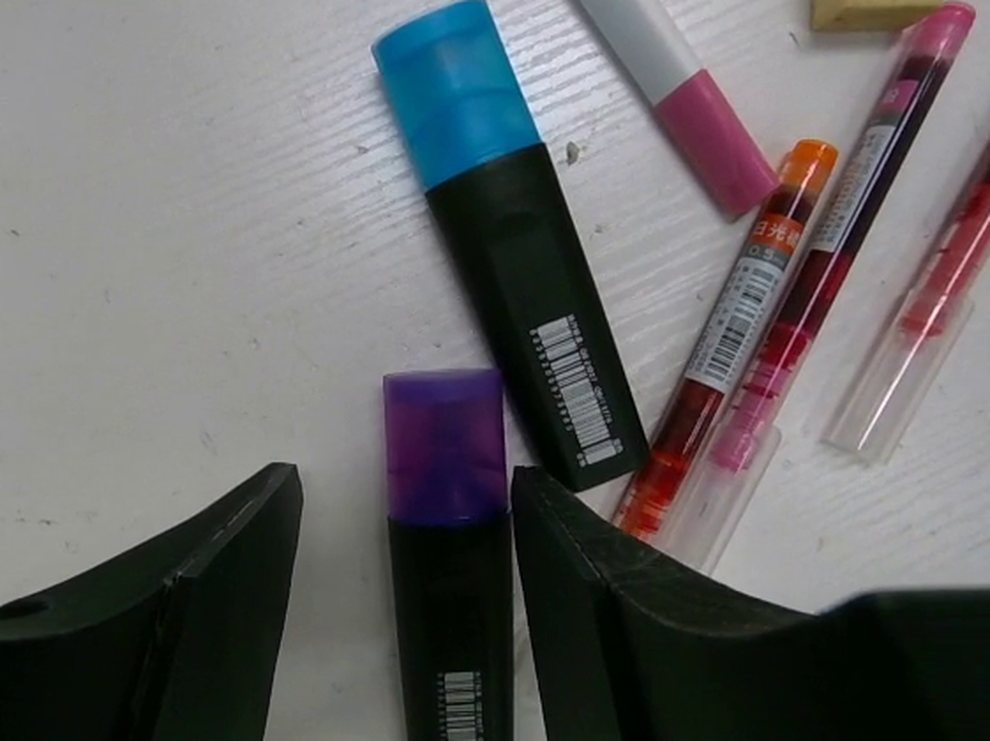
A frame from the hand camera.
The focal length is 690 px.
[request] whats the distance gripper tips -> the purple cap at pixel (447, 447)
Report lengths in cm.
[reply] 1.2 cm
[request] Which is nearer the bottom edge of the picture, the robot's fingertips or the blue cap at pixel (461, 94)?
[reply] The robot's fingertips
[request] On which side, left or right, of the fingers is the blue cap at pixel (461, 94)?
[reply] Right
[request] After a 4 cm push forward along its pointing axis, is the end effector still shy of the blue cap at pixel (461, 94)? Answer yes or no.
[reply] Yes
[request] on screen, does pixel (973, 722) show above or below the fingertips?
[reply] Below
